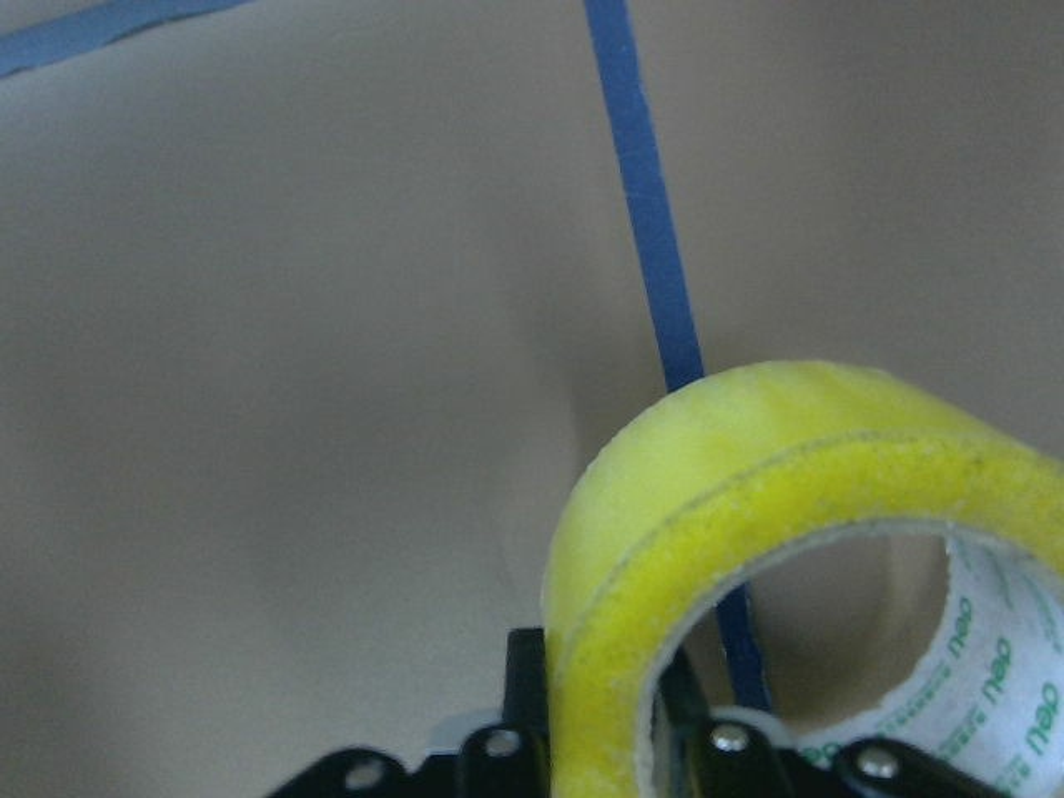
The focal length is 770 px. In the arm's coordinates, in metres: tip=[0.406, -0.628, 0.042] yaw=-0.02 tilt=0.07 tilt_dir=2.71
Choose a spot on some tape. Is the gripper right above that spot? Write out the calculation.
Tape: at (770, 461)
Going straight down, the gripper lands at: (592, 677)
Offset right in the image ~ 0.029 m
Offset up in the image ~ 0.051 m
Image right, in the arm's axes = (cos(yaw), sin(yaw)) = (cos(-0.02), sin(-0.02)) = (1.000, -0.020)
Image up, in the arm's axes = (-sin(yaw), cos(yaw)) = (0.020, 1.000)
Move = offset right * image right + offset up * image up = 0.029 * (1.000, -0.020) + 0.051 * (0.020, 1.000) = (0.030, 0.050) m
Goal = tip + move = (0.406, -0.628) + (0.030, 0.050) = (0.436, -0.578) m
Length of the move = sqrt(0.030**2 + 0.050**2) = 0.058 m
Lined up (within 0.02 m)? 0.058 >= 0.02, so no
